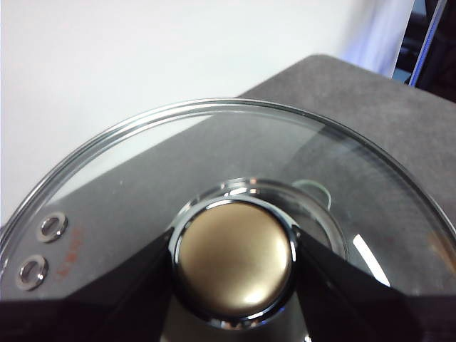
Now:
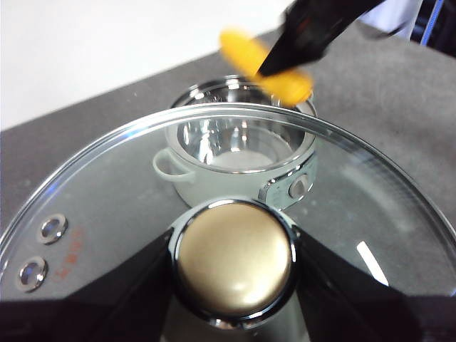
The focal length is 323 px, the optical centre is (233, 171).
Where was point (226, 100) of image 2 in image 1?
hidden
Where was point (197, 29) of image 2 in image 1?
[184, 97]
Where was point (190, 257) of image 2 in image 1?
moved
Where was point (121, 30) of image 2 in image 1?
[101, 116]
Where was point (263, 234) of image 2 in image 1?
moved
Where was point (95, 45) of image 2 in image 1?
[73, 136]
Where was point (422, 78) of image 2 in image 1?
[432, 133]
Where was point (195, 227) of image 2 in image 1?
moved
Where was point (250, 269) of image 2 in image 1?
moved
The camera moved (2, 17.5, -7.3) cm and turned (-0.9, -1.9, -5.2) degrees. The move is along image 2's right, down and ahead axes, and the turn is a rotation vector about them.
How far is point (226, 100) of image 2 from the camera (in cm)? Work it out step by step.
In image 1: hidden, so can't triangulate
Depth ≈ 57.9 cm
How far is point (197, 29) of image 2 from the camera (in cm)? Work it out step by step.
In image 1: (184, 97)
Lens distortion: small
Corrected for the turn = (184, 97) rotated by (0.9, 1.9, 5.2) degrees = (202, 88)
Disparity in y = 88 − 29 = 59 px
Pixels from centre = 88 − 171 = -83 px
Depth = (focal length × move down − pixels from centre × move ahead) / disparity = (323 × 17.5 − (-83) × (-7.3)) / 59 = (5652.5 − 605.9) / 59 = 5046.6 / 59 = 85.5 cm
